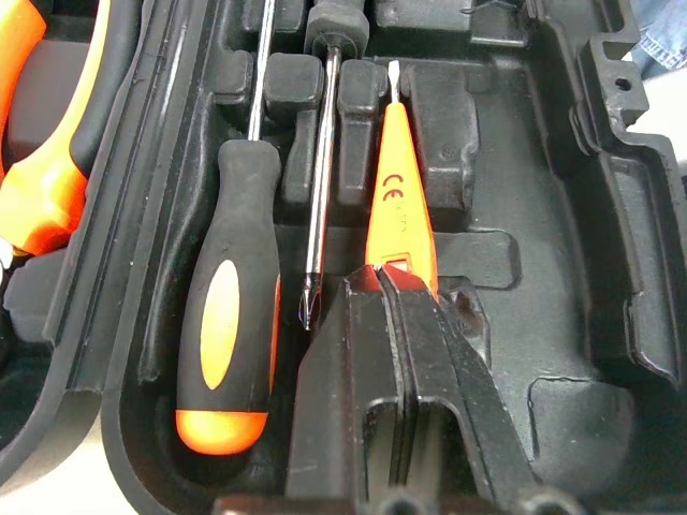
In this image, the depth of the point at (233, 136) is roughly 0.13 m.
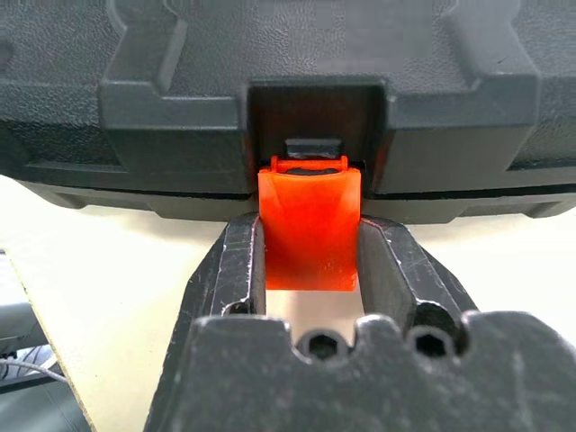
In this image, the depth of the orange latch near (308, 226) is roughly 0.10 m.
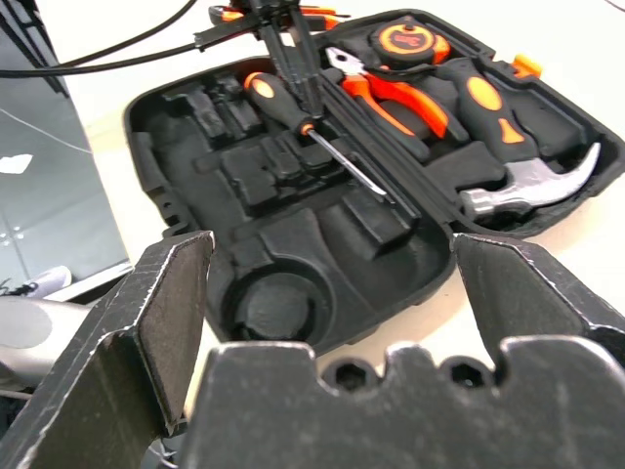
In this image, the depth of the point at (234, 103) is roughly 0.31 m.
